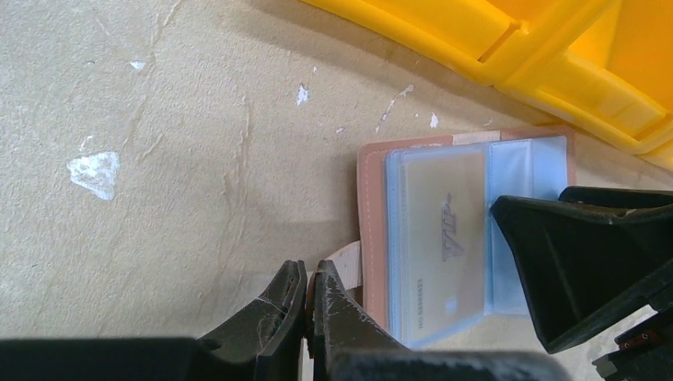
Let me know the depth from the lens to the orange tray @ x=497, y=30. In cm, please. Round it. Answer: 16
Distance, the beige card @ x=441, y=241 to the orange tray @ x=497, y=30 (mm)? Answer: 95
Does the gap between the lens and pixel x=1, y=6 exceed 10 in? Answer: Nope
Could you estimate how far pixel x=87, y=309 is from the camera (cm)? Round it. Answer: 14
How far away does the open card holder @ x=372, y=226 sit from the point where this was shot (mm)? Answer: 173
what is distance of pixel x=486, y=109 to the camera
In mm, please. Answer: 216
